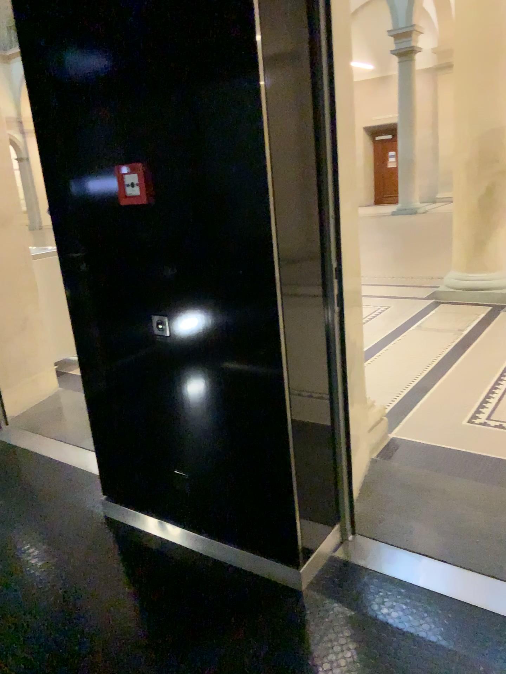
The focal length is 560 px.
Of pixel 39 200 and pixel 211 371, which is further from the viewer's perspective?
pixel 39 200

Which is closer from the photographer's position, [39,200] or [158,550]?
[158,550]

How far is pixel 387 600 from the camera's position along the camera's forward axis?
1925mm

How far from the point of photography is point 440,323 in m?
4.82

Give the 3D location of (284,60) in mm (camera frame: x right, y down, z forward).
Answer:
(98, -805, 1672)

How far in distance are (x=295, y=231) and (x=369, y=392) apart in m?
2.08

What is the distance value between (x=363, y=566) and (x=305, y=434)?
607mm

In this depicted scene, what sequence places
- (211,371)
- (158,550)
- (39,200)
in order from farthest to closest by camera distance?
(39,200)
(158,550)
(211,371)

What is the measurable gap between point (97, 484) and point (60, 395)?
149 cm

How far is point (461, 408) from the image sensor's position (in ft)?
10.8

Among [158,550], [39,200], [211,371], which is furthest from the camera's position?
[39,200]

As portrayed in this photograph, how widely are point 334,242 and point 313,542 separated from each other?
1.06m

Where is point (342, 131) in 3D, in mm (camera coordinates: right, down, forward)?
(355, -775, 2188)

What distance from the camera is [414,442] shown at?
296cm

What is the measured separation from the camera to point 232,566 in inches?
85.4

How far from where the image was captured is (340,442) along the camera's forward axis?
2156 millimetres

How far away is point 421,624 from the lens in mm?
1812

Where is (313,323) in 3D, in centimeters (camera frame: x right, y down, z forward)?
(21, -2, 190)

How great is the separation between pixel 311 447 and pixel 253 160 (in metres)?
0.97

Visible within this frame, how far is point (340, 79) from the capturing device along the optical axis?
219 cm

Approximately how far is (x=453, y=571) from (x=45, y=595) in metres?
1.54

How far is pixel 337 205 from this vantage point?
6.68ft
